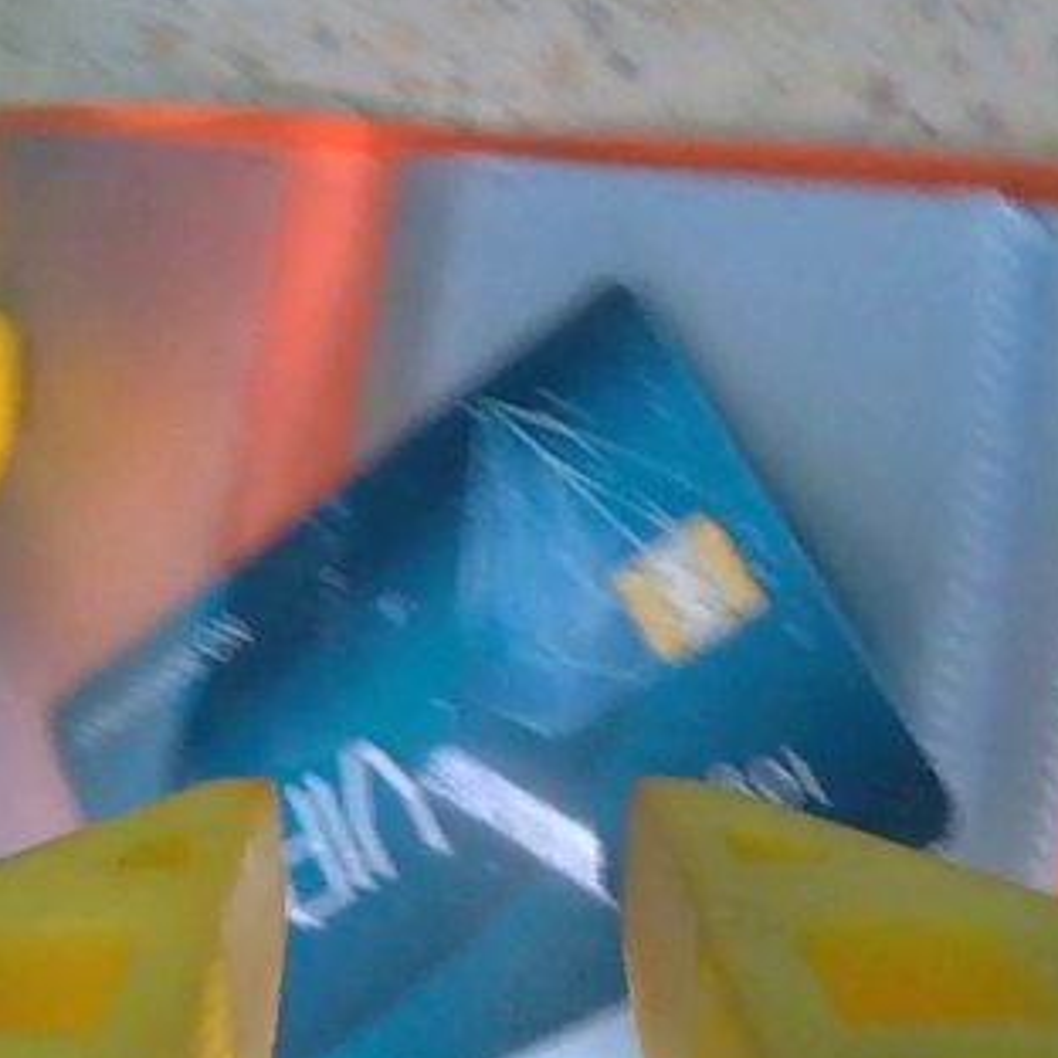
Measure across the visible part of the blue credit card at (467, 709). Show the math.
Real span ≈ 5.7 cm
Edges: (348, 487), (622, 995)
Apparent span = √((622 - 348)² + (995 - 487)²) = 577 px
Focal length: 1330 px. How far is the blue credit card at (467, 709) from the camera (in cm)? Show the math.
Depth = focal length × real span / apparent span = 1330 × 5.7 / 577 = 13.1 cm
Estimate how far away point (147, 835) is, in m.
0.082
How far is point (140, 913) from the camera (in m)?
0.072
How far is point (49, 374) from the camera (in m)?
0.171
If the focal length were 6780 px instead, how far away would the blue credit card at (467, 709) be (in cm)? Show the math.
Depth = focal length × real span / apparent span = 6780 × 5.7 / 577 = 67.0 cm
